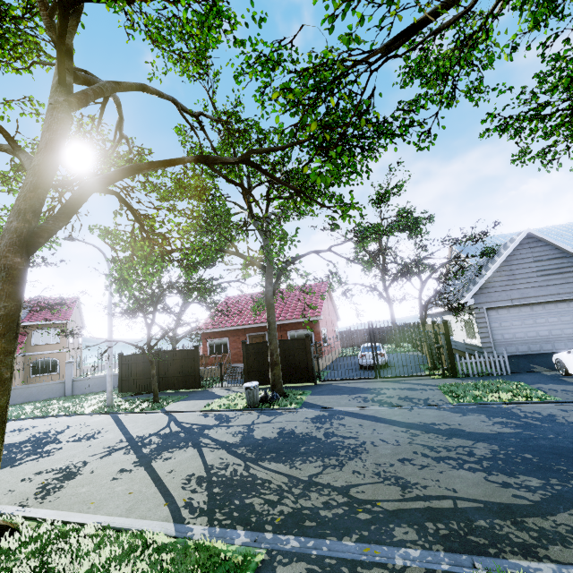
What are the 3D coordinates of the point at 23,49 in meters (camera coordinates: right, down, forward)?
(-7.81, -7.04, 8.52)

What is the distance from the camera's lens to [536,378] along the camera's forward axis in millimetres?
11508

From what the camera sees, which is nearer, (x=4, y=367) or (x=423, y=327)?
(x=4, y=367)

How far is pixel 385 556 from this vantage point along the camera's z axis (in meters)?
3.63

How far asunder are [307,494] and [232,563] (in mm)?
1783

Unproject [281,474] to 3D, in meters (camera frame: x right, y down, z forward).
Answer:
(-0.10, 3.92, 5.96)

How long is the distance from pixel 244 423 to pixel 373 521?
6.41 m

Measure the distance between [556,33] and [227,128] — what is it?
10594mm

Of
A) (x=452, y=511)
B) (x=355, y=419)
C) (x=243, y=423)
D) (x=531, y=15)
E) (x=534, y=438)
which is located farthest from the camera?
(x=243, y=423)

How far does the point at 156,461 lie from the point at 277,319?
14.7 meters

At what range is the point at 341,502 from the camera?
4.80 m

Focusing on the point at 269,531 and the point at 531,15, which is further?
the point at 531,15

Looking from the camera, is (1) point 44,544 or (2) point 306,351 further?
(2) point 306,351

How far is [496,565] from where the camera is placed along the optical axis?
3129mm

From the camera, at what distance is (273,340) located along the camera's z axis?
13.4 metres

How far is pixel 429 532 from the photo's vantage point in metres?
3.95

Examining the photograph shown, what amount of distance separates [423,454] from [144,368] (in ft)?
56.9

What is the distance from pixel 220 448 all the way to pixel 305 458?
258 centimetres

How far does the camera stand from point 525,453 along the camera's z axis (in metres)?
5.80

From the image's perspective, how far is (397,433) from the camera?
24.7ft

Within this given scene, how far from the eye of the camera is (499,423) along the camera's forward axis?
757 centimetres

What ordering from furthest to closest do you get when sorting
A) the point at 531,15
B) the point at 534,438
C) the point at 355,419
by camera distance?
the point at 355,419 > the point at 534,438 > the point at 531,15

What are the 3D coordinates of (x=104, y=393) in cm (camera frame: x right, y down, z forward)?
(-1280, 752, 2012)
